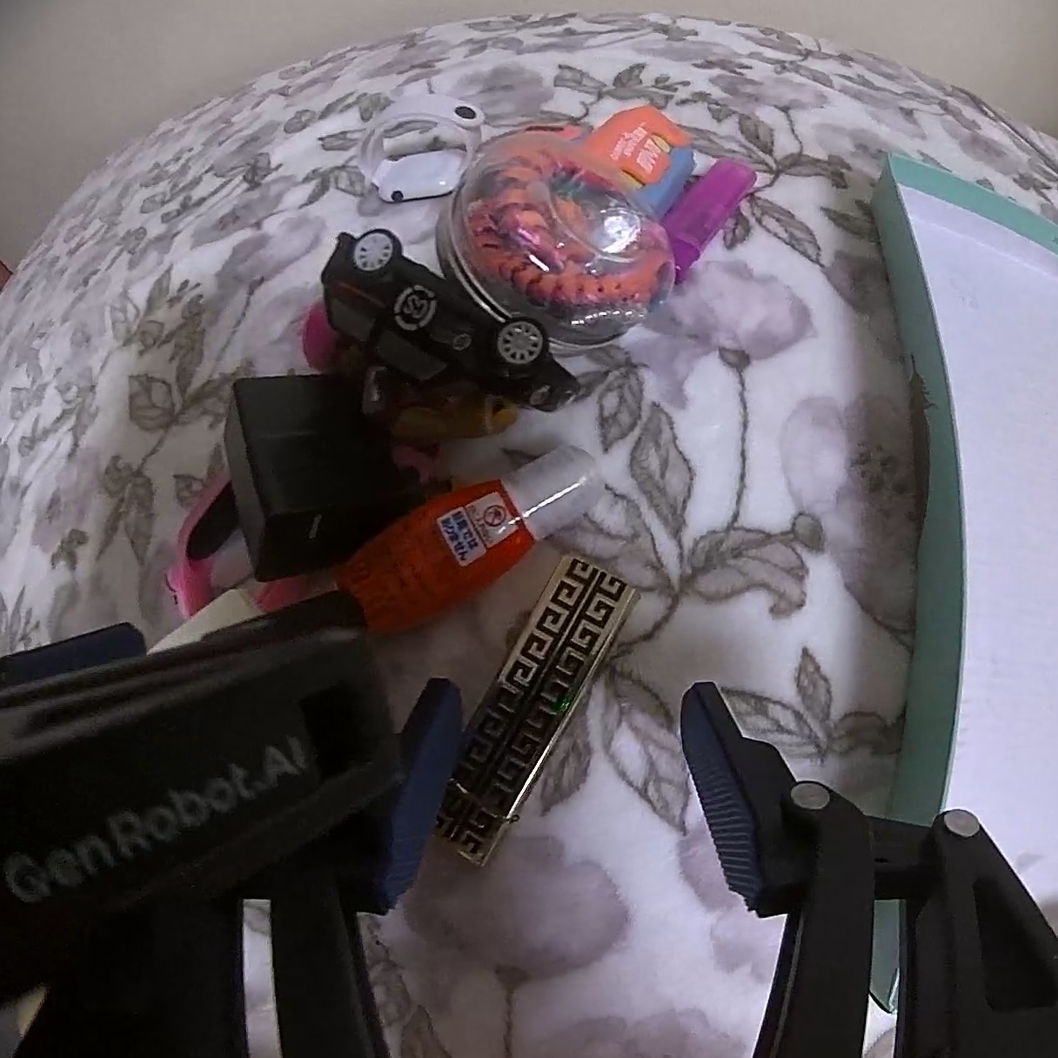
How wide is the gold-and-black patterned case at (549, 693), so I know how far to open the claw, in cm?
Somewhere near 2.0 cm.
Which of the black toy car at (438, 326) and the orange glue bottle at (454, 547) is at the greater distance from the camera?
Probably the orange glue bottle.
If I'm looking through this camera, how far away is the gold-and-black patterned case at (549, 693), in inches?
Somewhere near 4.8 in.
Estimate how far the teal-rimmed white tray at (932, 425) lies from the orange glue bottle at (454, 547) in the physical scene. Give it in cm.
About 13.6 cm.
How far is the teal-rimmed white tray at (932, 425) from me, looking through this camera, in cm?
It's 12.3 cm away.
